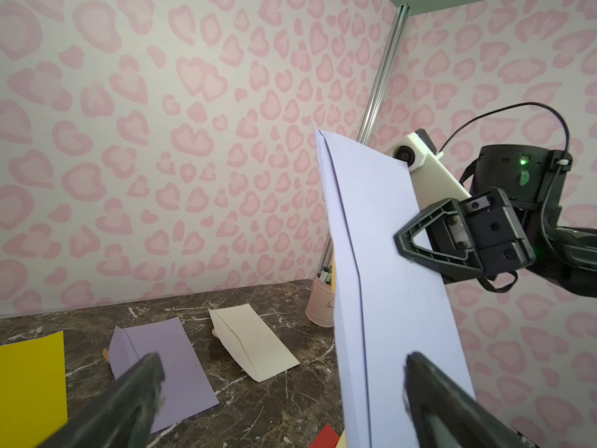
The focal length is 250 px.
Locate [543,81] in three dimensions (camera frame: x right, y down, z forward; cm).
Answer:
(58.7, -32.3, 64.7)

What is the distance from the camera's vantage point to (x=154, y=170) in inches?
21.22

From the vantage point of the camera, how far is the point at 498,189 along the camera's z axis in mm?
223

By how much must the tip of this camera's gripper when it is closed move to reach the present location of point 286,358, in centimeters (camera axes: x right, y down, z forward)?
(-2.2, 22.4, 45.1)

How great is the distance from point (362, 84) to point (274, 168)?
1.420ft

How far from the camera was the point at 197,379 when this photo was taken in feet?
1.41

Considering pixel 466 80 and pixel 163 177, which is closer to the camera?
pixel 163 177

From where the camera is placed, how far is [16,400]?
1.014 feet

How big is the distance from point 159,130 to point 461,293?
2.858 feet

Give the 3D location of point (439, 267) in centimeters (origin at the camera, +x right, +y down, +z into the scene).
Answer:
(11.2, 3.2, 21.0)

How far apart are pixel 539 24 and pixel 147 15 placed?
901mm

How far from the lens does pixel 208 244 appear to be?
0.68 metres

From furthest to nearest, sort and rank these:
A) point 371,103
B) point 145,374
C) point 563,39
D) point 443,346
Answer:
point 371,103, point 563,39, point 443,346, point 145,374

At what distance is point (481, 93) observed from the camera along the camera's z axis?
2.383ft

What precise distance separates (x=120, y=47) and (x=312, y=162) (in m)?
0.56

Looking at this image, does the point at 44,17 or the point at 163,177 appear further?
the point at 163,177

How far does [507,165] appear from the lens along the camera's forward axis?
0.902 feet

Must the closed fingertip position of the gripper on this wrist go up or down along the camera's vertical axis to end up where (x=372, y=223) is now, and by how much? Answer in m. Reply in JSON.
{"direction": "up", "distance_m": 0.051}

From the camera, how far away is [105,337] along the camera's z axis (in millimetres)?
443

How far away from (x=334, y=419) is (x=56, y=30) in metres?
0.78

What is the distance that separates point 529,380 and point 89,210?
1051 mm

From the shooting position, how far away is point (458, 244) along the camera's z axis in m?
0.23

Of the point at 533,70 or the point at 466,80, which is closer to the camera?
the point at 533,70

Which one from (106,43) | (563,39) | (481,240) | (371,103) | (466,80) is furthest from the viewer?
(371,103)

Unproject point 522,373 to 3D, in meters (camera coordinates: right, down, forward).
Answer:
(0.537, 0.336, 0.644)

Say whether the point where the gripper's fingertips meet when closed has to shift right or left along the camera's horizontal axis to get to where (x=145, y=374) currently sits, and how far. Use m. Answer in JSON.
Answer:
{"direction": "left", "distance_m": 0.043}

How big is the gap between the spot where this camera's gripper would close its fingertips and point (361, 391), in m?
0.07
